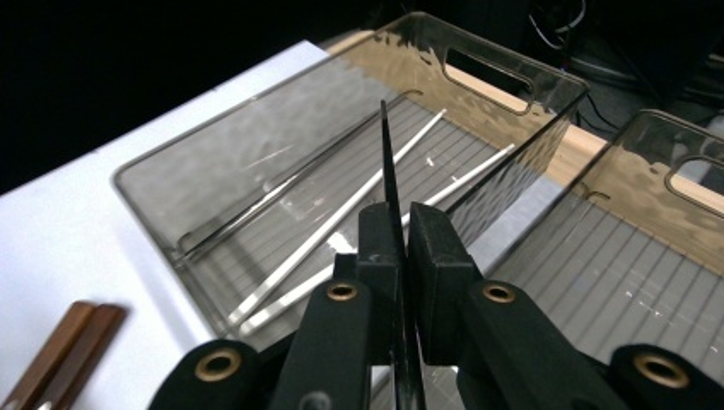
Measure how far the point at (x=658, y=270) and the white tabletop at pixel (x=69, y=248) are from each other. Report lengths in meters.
0.408 meters.
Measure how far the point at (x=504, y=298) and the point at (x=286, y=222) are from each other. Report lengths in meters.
0.221 meters.
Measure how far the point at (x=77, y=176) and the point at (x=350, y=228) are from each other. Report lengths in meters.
0.245 meters.
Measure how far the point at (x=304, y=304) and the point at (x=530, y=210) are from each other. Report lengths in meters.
0.172 meters.
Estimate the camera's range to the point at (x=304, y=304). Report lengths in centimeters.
23.5 centimeters.
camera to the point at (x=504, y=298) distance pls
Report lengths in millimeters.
70 millimeters.
